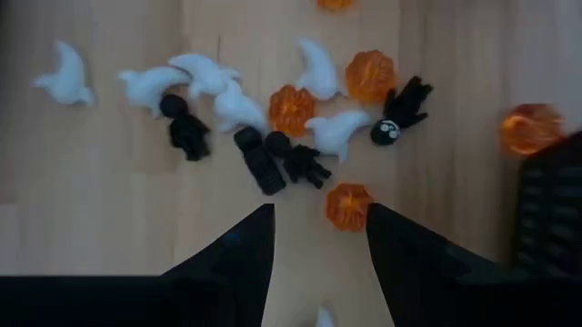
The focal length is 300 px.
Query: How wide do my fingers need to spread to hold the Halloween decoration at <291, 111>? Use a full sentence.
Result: The real-world width of the Halloween decoration at <291, 111> is close to 2.1 centimeters.
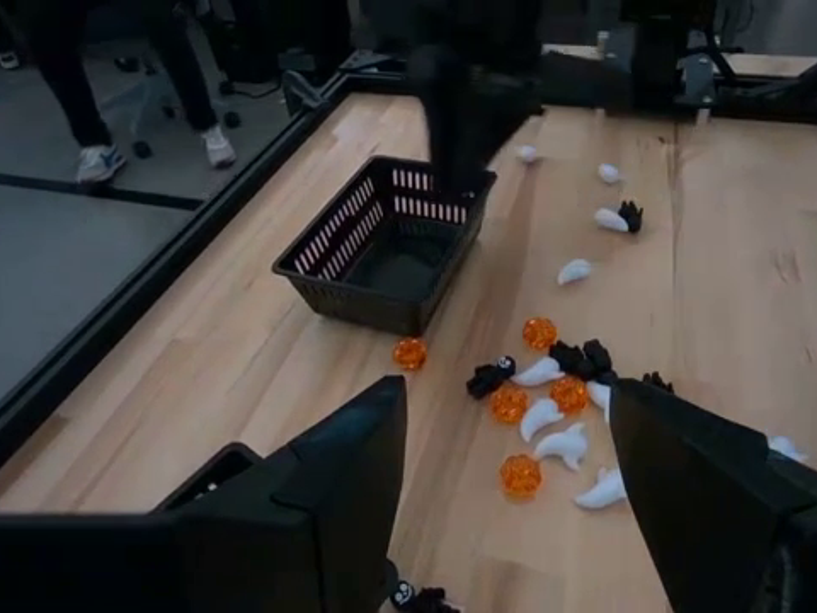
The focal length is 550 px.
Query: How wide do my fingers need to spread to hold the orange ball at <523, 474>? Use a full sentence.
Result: The real-world width of the orange ball at <523, 474> is close to 2.4 centimeters.
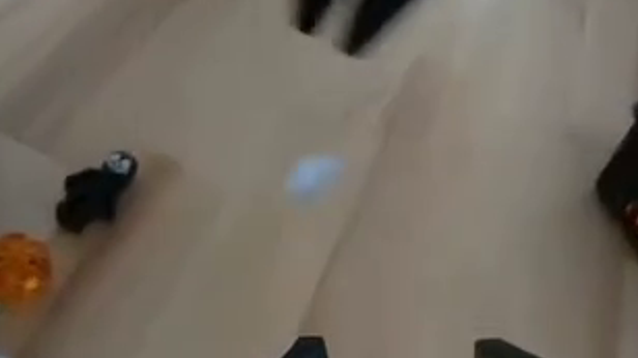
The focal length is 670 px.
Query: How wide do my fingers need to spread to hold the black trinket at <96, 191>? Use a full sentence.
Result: The real-world width of the black trinket at <96, 191> is close to 2.1 centimeters.
